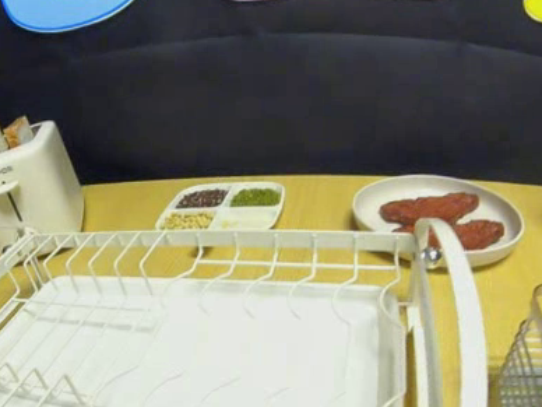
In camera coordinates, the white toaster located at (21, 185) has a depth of 0.492m.
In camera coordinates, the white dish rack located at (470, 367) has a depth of 0.155m.
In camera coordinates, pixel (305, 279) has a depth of 0.433m.
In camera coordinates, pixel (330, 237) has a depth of 0.374m.
